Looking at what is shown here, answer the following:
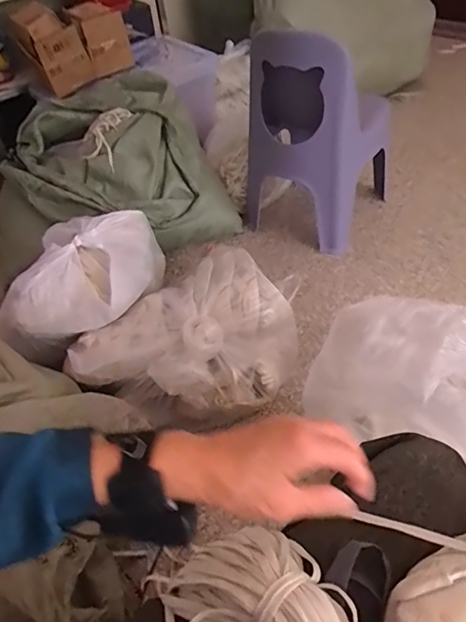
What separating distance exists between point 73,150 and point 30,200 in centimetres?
16.6

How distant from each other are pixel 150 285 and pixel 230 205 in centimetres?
46.9

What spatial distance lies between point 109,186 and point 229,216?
363 millimetres

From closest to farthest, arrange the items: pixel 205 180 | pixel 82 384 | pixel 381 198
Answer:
pixel 82 384 < pixel 205 180 < pixel 381 198

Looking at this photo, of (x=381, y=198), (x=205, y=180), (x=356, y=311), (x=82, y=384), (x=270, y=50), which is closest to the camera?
(x=356, y=311)

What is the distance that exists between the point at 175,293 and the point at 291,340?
10.70 inches

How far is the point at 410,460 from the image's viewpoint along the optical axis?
435 mm

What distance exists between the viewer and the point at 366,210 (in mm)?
1435

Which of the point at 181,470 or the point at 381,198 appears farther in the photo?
the point at 381,198

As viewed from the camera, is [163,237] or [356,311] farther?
[163,237]

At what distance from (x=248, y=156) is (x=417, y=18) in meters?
0.814

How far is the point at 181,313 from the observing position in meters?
0.935

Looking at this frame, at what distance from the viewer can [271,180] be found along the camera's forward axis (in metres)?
1.355

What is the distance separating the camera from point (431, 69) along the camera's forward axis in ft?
6.396

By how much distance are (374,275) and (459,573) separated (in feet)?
3.259

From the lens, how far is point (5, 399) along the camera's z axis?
28.77 inches

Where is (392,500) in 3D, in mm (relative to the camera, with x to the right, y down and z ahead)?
(144, 171, 417)

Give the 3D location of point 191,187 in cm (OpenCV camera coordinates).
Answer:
(-10.8, -32.5, 121.4)

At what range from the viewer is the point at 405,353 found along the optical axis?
64.3 cm

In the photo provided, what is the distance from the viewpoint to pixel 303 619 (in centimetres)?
34.2

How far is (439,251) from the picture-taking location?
1302 mm

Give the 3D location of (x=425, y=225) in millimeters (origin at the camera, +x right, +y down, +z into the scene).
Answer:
(578, -258, 1388)
